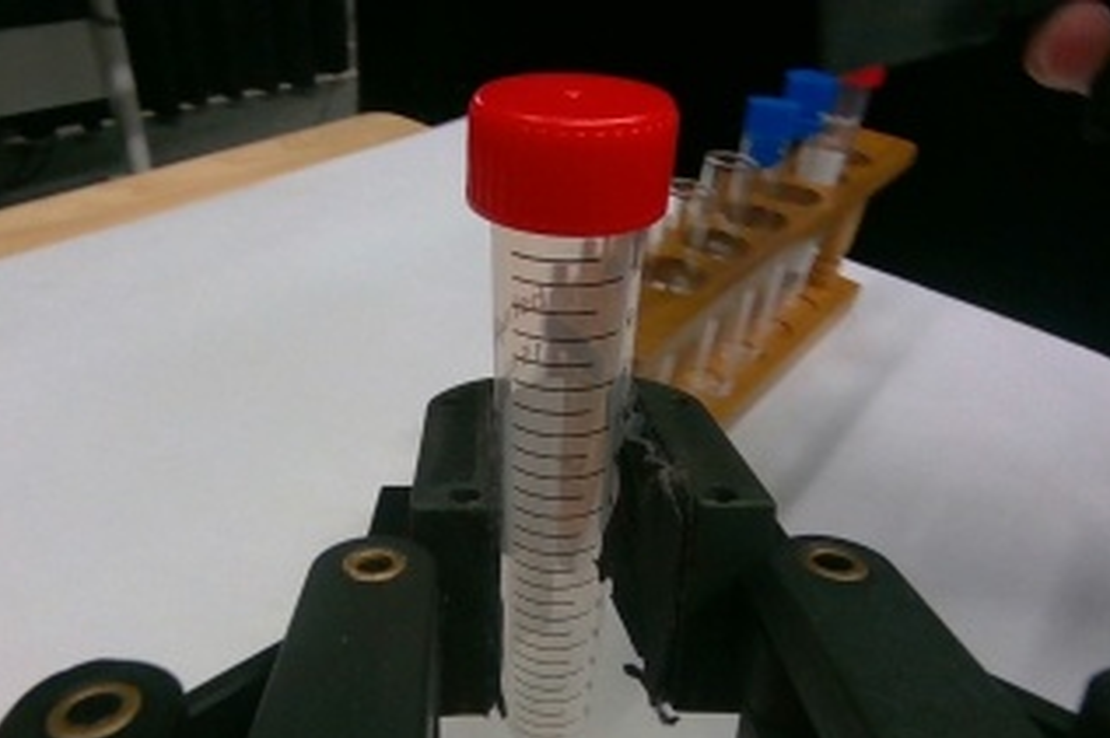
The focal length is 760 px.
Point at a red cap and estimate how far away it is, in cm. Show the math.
Location: (572, 131)
Edges: (472, 150), (675, 159)
Apparent size = √((675 - 472)² + (159 - 150)²) = 203 px
Actual size ≈ 1.8 cm
Distance from the camera = focal length · actual size / apparent size = 760 · 1.8 / 203 = 6.7 cm
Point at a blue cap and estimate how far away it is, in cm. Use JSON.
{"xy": [768, 113], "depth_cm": 24.9}
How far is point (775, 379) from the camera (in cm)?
33.2
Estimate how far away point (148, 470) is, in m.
0.267
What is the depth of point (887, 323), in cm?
38.4
